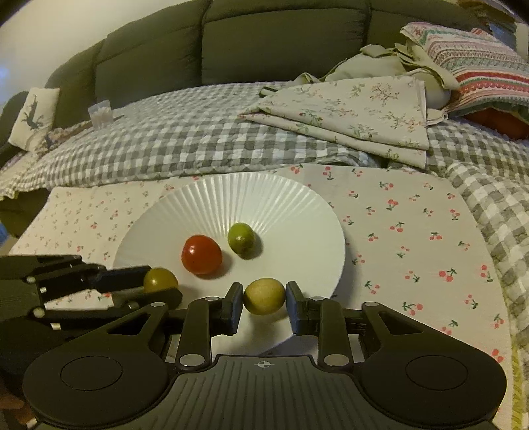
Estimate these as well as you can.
**Question:** If this photo were flipped left to right, which half would the part of the cherry-print cloth at (417,256) appear in, right or left?
**Answer:** left

**Question:** Between saying the cherry-print cloth at (417,256) is on the photo's right and saying it is on the photo's left, which is the mistake, the second or the first?
**Answer:** the second

